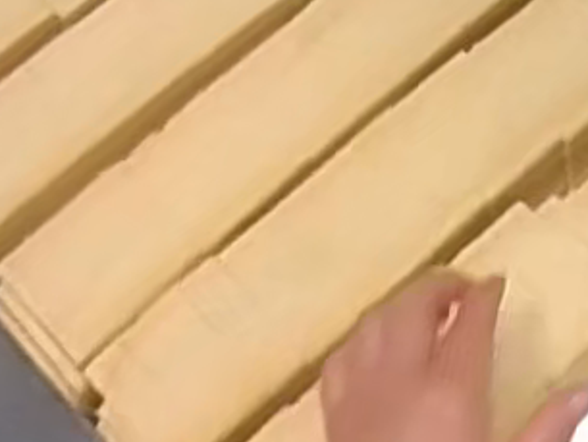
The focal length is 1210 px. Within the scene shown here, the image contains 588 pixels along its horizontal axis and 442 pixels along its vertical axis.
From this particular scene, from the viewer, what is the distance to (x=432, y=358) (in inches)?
18.63

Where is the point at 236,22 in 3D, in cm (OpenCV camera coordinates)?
(-3.2, -10.9, 66.6)

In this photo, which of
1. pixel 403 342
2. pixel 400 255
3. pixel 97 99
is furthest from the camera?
pixel 97 99

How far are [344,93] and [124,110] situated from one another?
12.0cm

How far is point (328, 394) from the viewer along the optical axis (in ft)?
1.609

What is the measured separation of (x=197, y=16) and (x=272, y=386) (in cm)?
22.1

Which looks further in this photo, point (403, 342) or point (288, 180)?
point (288, 180)

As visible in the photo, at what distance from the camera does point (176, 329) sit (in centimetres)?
59.1

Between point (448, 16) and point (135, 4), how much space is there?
181 mm

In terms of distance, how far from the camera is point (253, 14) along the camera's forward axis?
0.666 meters

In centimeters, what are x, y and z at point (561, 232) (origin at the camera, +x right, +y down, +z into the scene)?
(12.7, 0.6, 57.4)

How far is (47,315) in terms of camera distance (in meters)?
0.604

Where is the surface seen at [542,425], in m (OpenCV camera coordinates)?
(0.093, 0.076, 0.457)

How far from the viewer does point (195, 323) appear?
23.25 inches

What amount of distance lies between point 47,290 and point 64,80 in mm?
127

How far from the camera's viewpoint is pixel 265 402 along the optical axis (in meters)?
0.565

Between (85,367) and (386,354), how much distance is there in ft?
0.573

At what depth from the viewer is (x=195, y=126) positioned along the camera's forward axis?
644 millimetres

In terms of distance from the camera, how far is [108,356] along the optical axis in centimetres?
58.9

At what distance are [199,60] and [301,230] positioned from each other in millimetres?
122

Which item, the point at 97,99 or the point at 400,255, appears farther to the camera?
the point at 97,99

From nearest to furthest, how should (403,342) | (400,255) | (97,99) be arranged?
(403,342) → (400,255) → (97,99)
